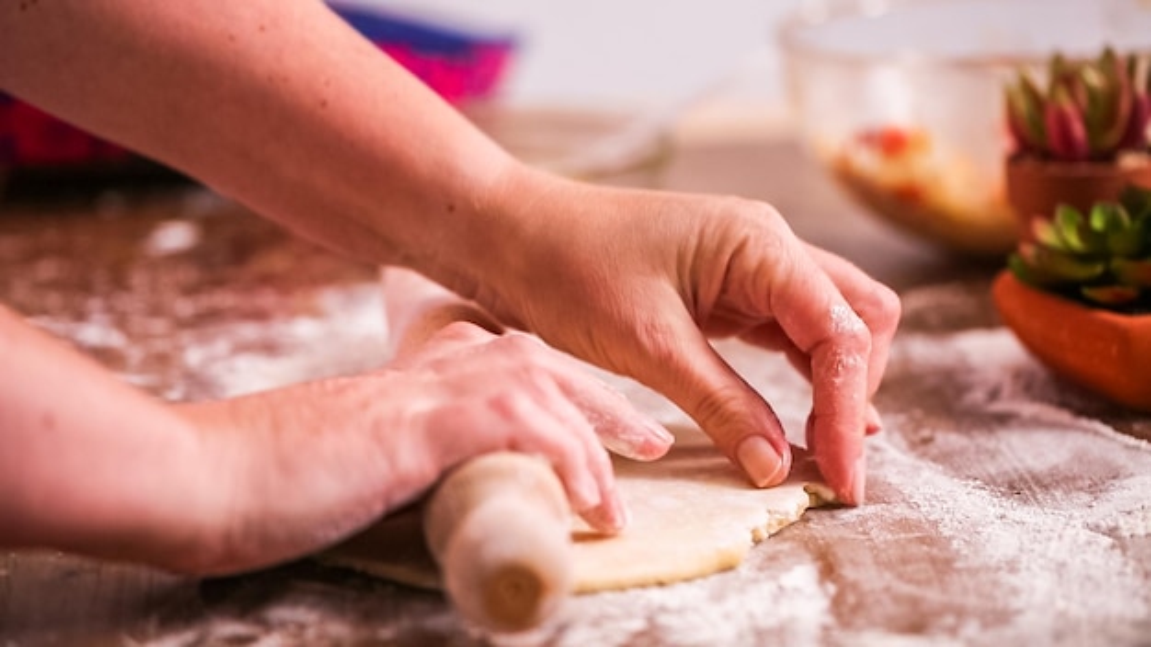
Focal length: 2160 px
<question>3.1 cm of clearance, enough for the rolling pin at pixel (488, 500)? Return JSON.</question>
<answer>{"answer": false}</answer>
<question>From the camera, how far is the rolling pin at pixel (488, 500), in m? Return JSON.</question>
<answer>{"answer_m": 0.728}</answer>
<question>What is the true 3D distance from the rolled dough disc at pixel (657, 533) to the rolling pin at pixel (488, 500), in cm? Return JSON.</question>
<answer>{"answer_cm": 11.0}</answer>
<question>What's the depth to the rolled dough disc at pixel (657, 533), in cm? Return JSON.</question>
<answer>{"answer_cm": 81.7}</answer>
